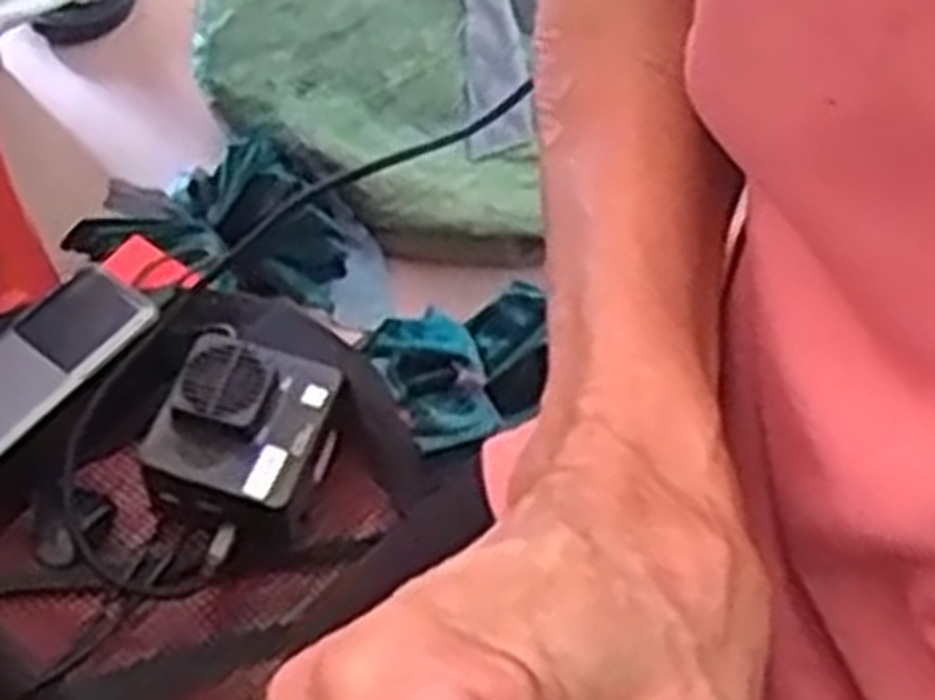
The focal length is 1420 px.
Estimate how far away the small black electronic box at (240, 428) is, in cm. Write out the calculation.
Edge pixels: (158, 410), (326, 470)
Actual size ≈ 8.2 cm
Size in the image = √((326 - 158)² + (470 - 410)²) = 178 px
Depth = focal length · actual size / size in the image = 1420 · 8.2 / 178 = 65.4 cm
